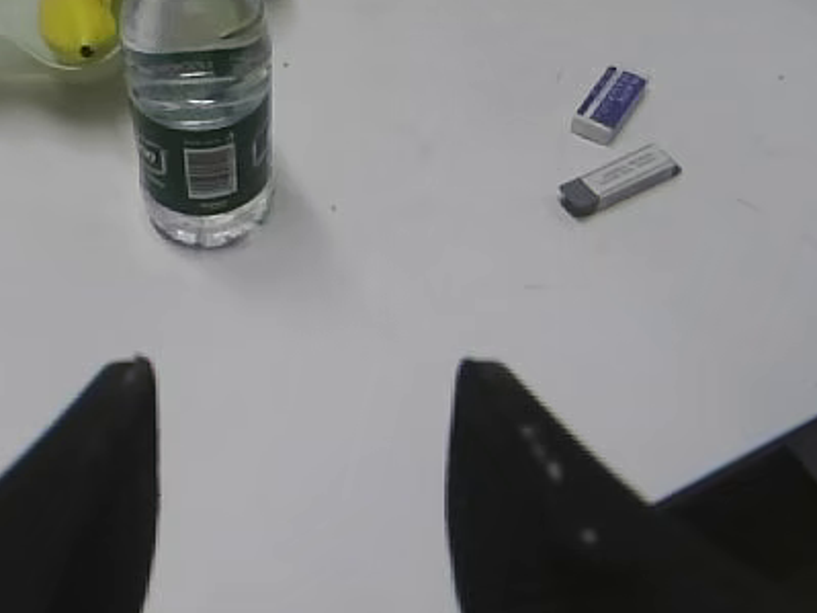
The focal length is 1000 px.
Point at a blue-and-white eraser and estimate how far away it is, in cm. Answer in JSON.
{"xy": [617, 91], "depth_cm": 49.7}
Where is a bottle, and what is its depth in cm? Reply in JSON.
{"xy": [193, 33], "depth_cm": 35.8}
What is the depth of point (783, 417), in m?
0.39
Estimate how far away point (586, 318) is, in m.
0.42
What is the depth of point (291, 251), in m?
0.44
